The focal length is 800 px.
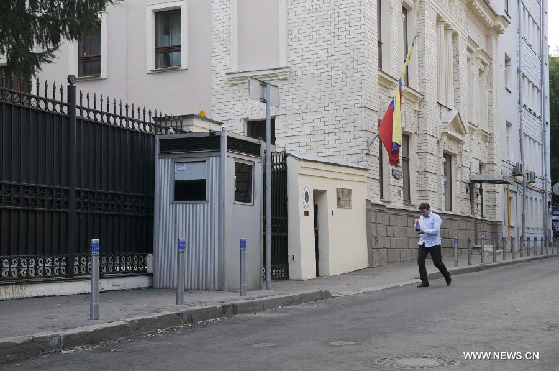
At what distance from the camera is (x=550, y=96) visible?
60.4 meters

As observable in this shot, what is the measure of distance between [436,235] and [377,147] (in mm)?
7322

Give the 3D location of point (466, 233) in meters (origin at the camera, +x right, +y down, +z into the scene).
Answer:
(7.79, 2.02, 33.28)

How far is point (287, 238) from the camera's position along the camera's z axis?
704 inches

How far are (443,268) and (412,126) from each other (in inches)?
459

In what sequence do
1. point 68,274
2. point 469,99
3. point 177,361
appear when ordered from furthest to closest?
point 469,99
point 68,274
point 177,361

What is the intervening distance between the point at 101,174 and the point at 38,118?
1626 mm

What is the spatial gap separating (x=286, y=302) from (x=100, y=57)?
15995 millimetres

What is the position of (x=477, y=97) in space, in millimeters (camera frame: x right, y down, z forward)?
(9242, -4107, 37125)

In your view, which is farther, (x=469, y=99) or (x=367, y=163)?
(x=469, y=99)

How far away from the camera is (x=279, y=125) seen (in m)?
23.5

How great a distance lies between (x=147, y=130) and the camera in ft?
48.3

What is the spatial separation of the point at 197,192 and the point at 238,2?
11.9 m

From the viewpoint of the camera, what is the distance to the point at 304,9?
2316 centimetres

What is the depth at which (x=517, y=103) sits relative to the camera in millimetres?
44781

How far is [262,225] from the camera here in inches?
585

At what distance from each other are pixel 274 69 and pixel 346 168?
4892 millimetres

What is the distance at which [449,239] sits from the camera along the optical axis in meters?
30.7

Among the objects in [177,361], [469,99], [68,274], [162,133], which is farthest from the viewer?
[469,99]

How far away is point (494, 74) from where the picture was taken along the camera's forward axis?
1544 inches

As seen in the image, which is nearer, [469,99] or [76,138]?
[76,138]

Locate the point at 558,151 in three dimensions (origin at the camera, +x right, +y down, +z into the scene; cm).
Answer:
(2135, -262, 6109)

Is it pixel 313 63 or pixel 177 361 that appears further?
pixel 313 63
